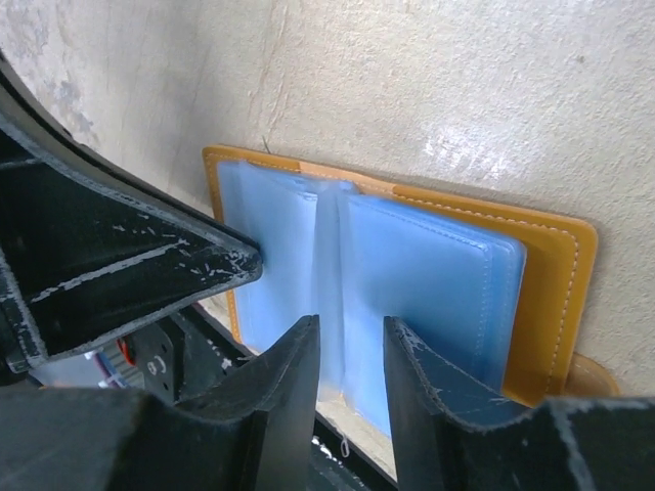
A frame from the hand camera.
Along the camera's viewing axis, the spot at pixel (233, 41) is 169 mm out.
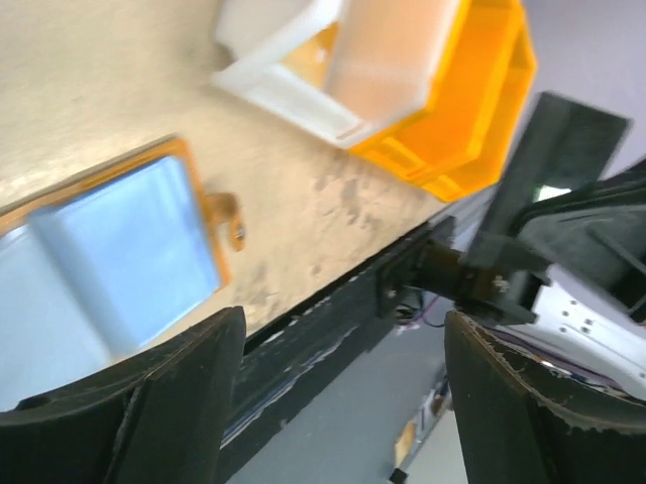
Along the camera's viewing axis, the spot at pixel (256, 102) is 236 mm out.
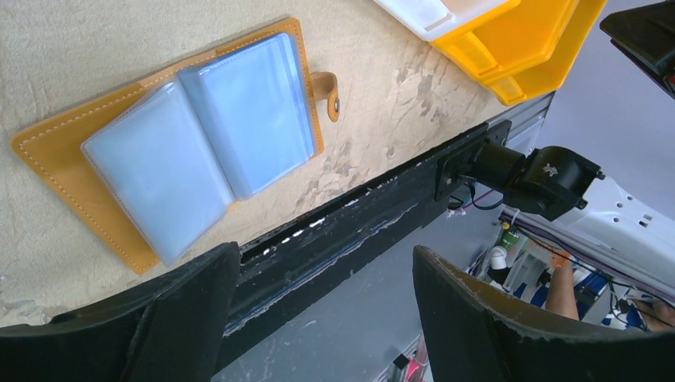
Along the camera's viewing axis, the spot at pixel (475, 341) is 79 mm out.
